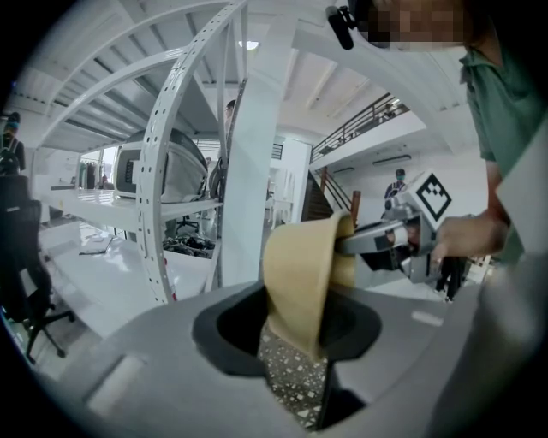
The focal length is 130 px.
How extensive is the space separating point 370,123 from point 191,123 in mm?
4000

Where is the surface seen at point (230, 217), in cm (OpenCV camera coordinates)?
(-24.8, -0.3, 64.6)

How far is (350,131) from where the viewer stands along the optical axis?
3.28 metres

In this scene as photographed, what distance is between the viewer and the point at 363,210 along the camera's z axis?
387.1cm

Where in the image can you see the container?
(300, 282)

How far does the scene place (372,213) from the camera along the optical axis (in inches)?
138.28

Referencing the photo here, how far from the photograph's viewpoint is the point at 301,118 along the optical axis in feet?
15.90

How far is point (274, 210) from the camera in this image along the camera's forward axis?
304.5 centimetres

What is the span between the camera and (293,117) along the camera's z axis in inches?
189.81

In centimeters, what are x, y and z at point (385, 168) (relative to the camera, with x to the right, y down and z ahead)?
(315.7, -148.4, 303.5)

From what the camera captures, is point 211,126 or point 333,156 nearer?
point 211,126

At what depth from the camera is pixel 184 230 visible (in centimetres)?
209.5

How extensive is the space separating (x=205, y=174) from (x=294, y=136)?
6.01 meters

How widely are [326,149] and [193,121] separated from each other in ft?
17.61

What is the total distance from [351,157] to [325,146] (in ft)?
5.84

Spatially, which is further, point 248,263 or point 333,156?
point 333,156

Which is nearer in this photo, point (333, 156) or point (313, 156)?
point (333, 156)

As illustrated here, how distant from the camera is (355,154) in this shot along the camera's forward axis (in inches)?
122.07
